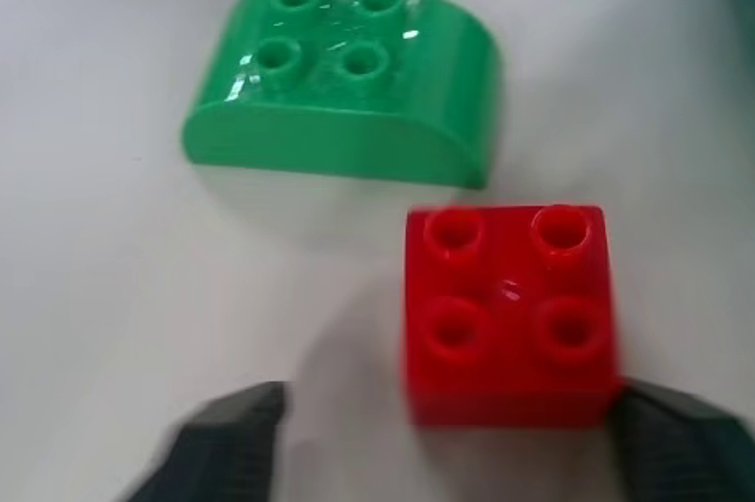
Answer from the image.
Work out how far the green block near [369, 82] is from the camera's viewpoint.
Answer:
11.1 centimeters
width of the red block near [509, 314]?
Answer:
2.9 centimeters
